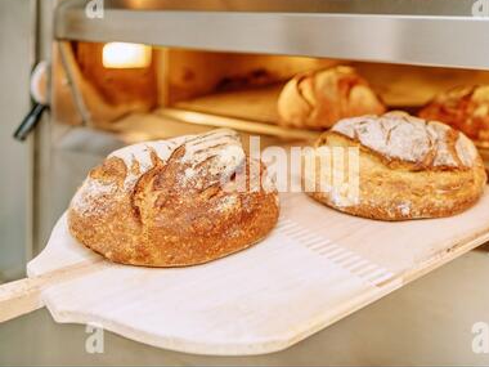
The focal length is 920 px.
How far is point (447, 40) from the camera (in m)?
1.226
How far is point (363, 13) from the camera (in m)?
1.316
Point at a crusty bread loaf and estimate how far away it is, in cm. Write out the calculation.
Location: (174, 202)
Edges: (68, 215), (274, 189)
Size in pixels = √((274 - 68)² + (215 - 189)²) = 208 px
Real size ≈ 25.1 cm
Depth = focal length × real size / size in pixels = 920 × 25.1 / 208 = 111.0 cm
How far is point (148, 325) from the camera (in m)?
0.975
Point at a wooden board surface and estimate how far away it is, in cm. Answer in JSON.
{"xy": [268, 278], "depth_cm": 106.7}
